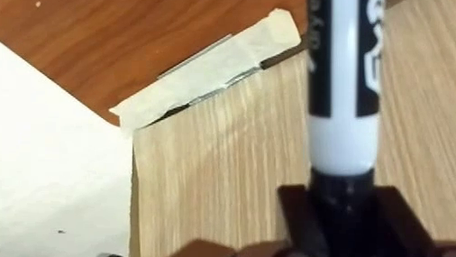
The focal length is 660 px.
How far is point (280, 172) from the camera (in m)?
0.316
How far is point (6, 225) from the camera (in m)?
1.620
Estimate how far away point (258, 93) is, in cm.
34.4
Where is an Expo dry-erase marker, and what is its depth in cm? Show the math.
Pixel: (345, 10)
Edges: (306, 49), (381, 49)
Apparent size = 381 - 306 = 75 px
True size ≈ 1.7 cm
Distance = focal length · true size / apparent size = 660 · 1.7 / 75 = 15.0 cm
